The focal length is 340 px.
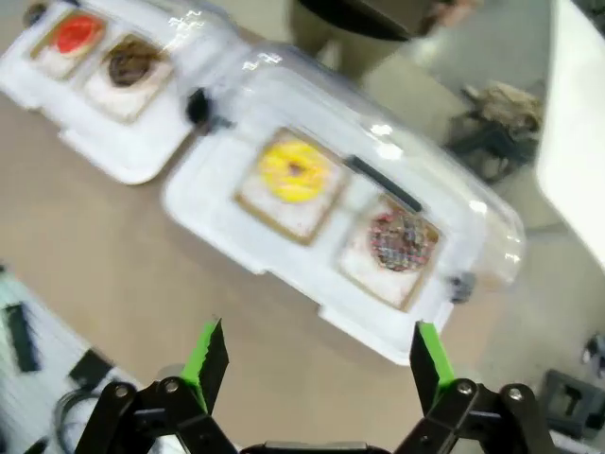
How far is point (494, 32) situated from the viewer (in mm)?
1841

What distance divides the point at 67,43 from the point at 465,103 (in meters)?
1.857

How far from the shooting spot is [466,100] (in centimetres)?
168.4

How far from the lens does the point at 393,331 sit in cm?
50.5

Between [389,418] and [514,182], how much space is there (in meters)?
1.720

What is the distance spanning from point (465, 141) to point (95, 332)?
155.5 cm

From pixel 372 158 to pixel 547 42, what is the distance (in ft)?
9.765

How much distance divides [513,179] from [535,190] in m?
0.206

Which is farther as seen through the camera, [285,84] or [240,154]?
[240,154]

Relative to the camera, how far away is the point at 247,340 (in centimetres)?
47.7

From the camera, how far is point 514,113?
1.162m

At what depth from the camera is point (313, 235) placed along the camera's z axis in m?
0.502

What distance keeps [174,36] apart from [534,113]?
1347 millimetres

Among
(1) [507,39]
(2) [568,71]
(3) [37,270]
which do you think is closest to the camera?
(3) [37,270]

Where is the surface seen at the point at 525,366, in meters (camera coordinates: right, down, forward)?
(1.278, 0.759, 1.585)

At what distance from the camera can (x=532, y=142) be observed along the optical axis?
122.9 centimetres

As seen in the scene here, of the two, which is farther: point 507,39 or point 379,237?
point 507,39

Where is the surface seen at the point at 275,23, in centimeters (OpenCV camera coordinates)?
(-13.8, -105.3, 148.3)

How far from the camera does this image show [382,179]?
328 millimetres

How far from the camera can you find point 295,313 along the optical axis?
0.494m

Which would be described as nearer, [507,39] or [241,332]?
[241,332]

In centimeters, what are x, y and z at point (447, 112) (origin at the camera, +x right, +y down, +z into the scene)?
(76.7, -65.2, 163.7)

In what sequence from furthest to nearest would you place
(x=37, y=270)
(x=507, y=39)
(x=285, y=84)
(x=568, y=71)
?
1. (x=507, y=39)
2. (x=568, y=71)
3. (x=37, y=270)
4. (x=285, y=84)
